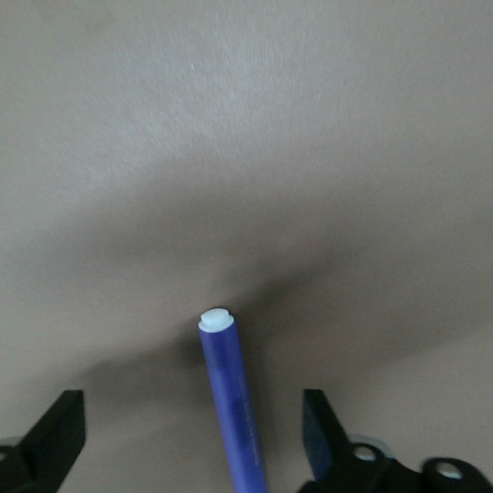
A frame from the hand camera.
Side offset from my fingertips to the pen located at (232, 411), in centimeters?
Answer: 1.6 centimeters right
